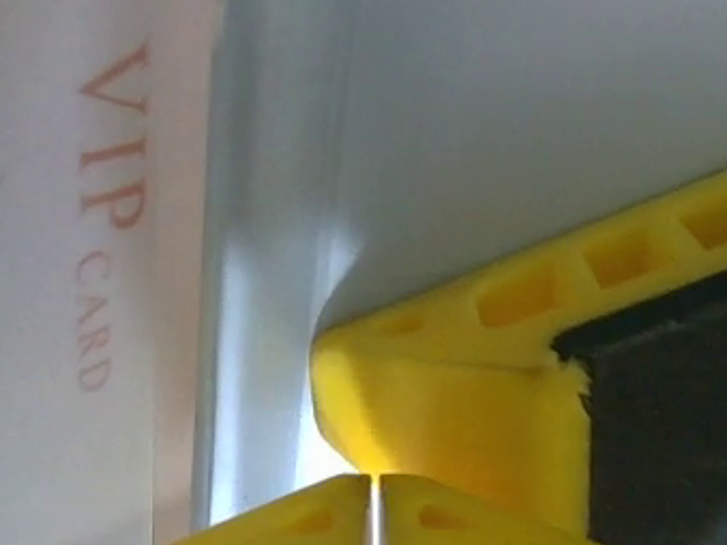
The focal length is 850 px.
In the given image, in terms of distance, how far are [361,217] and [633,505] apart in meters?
0.040

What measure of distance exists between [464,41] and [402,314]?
0.102 feet

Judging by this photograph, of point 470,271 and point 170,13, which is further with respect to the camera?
point 470,271

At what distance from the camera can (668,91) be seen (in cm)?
9.1

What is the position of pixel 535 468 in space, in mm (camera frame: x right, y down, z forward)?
(16, 18, 80)

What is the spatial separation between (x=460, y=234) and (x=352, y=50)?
0.025 metres

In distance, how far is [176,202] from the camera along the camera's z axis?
0.268 feet

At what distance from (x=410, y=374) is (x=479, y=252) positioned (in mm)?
19

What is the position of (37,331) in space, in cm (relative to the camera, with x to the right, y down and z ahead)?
(-2.9, 0.5, 7.4)

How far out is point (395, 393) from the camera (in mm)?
90

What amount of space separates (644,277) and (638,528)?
24mm

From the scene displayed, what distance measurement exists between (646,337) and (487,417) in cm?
1.7

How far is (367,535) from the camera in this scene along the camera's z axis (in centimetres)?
8.0

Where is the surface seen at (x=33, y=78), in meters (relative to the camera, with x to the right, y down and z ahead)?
(-0.026, -0.015, 0.065)

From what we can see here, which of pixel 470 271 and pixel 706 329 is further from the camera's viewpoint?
pixel 470 271

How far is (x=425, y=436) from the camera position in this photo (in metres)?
0.090

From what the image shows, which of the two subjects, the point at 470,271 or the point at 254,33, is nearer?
the point at 254,33

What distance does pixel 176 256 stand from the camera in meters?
0.084

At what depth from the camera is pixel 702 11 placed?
0.087m

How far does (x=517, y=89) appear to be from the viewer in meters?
0.089

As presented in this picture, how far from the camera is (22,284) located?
71 mm
